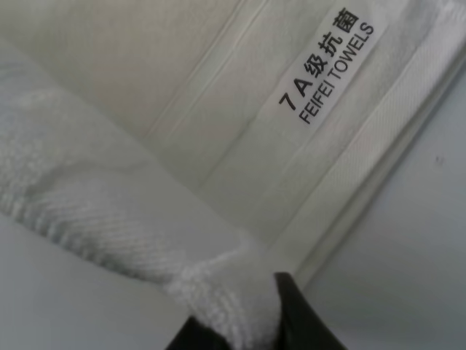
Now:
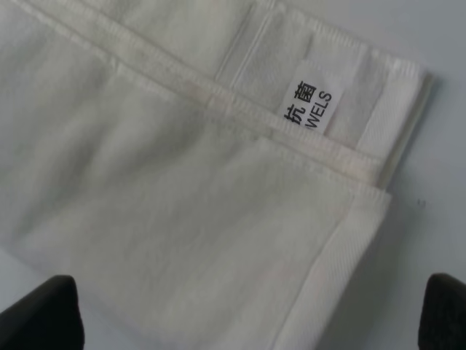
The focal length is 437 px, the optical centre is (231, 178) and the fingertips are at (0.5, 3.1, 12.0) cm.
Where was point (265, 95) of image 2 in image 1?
[302, 15]
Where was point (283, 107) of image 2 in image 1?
[319, 33]
